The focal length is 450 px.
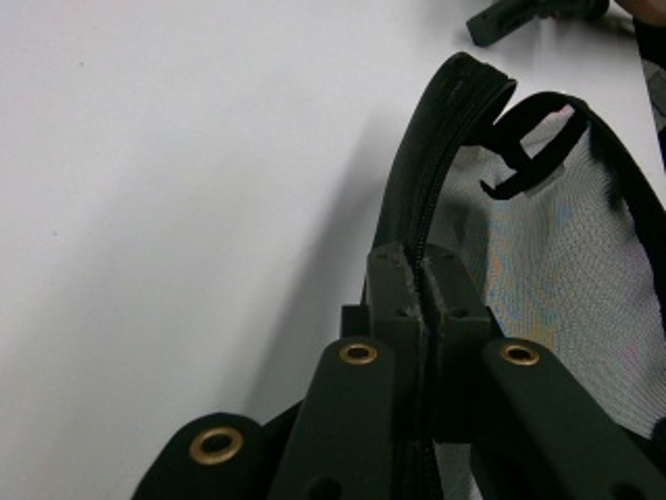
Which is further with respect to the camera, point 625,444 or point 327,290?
point 327,290

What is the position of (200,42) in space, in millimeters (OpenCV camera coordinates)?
(-71, -113, 252)

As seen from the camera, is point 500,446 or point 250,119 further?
point 250,119

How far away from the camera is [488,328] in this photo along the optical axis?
78 millimetres

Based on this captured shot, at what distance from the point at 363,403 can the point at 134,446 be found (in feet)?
0.41

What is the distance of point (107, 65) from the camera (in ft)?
0.76

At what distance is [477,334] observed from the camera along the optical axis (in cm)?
7.8

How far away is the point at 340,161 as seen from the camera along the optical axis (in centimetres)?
22.8

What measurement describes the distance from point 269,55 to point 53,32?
0.347 feet

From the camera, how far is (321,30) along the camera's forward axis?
27.7 centimetres

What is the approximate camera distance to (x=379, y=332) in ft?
0.27

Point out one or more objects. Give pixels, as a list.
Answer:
- netting (577,292)

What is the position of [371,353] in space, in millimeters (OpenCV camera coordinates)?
(6, 17, 73)

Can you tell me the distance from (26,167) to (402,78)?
0.643 feet

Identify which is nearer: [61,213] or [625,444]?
[625,444]

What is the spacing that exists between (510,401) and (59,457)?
0.489ft

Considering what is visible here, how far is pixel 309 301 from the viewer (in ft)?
0.62

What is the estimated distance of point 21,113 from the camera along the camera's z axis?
21.0 cm
